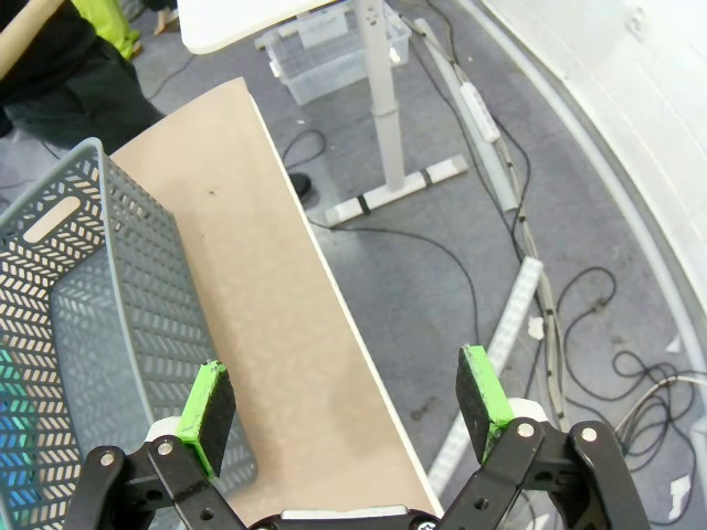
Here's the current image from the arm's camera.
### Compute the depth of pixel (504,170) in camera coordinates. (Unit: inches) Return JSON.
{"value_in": 50.4}

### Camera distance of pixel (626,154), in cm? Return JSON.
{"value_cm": 108.9}

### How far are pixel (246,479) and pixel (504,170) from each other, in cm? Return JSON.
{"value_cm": 127.7}

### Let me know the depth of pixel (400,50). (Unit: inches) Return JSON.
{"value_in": 54.8}

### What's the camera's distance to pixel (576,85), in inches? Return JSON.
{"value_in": 46.7}

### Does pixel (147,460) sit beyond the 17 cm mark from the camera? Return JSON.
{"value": false}

